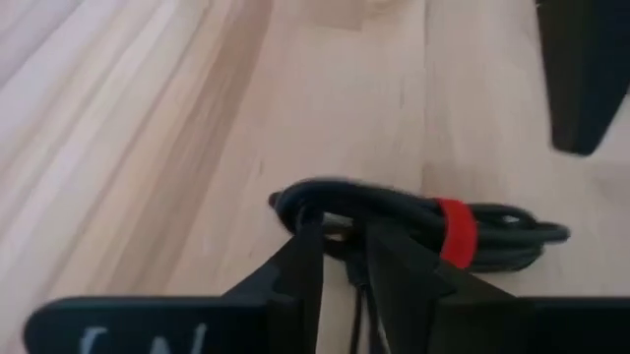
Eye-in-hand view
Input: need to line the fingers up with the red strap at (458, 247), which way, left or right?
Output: Right.
